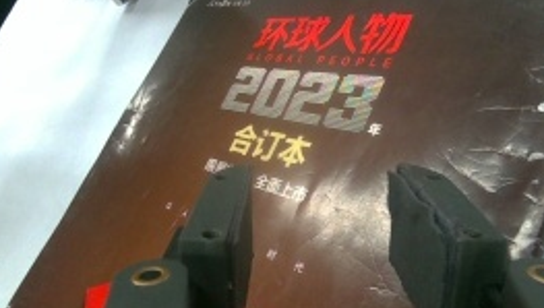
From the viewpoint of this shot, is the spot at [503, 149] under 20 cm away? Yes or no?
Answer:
yes
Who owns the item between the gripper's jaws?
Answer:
The photo can't tell.
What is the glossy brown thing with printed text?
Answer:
A magazine.
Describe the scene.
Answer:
A dark brown magazine with Chinese text on its glossy cover lies at an angle, with a white surface visible at the left. Two dark gripper jaws reach in from the bottom of the view.
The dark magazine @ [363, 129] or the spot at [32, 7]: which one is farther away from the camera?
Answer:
the spot at [32, 7]
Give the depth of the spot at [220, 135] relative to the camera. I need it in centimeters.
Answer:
about 20 cm
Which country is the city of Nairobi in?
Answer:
Kenya.
